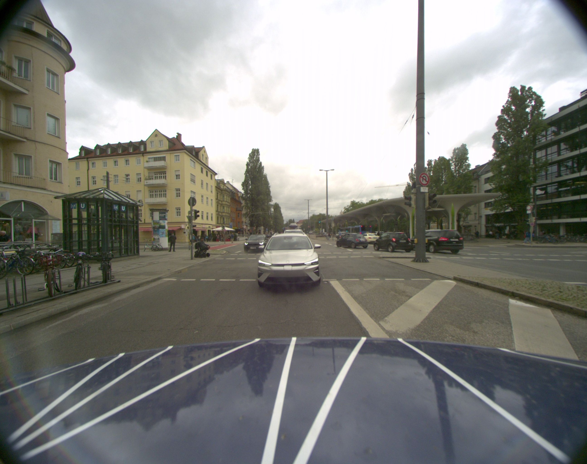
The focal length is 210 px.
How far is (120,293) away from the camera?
593cm

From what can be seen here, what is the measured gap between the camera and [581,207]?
117ft

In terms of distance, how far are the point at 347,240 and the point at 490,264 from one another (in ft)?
36.5

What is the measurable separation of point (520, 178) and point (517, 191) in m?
9.80

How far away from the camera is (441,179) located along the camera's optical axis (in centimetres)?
6335

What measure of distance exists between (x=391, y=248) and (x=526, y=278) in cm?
861

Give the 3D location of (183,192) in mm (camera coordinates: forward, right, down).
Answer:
(39402, -21271, -7941)

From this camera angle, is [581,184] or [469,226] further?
[469,226]

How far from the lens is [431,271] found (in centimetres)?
796

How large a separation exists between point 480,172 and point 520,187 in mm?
20284

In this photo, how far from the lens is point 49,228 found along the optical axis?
16.8m

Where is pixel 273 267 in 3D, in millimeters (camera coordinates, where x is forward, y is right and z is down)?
(5177, -525, 839)

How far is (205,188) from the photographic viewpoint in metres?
48.4

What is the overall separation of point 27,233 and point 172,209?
78.6ft

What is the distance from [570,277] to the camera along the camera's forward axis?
7040 millimetres

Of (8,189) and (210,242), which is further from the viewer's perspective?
(210,242)

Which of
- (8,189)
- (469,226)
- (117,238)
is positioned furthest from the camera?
(469,226)

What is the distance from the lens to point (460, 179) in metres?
56.6

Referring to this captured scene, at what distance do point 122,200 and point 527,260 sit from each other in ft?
78.3

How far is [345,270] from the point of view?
28.7 feet

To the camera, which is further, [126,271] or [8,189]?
[8,189]

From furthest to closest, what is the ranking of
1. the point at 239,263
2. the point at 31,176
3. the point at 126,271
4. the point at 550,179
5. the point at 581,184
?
the point at 550,179 > the point at 581,184 > the point at 31,176 > the point at 239,263 > the point at 126,271

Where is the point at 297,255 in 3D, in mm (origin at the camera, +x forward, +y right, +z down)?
(6119, 67, 619)
